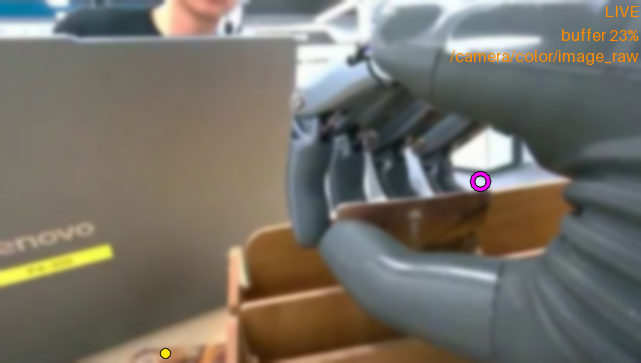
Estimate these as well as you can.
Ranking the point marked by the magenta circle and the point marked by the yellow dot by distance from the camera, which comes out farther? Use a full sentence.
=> Between the point marked by the magenta circle and the point marked by the yellow dot, the greater distance from the camera belongs to the point marked by the magenta circle.
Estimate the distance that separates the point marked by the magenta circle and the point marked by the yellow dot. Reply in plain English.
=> Straight-line distance, the point marked by the magenta circle to the point marked by the yellow dot: 3.29 m.
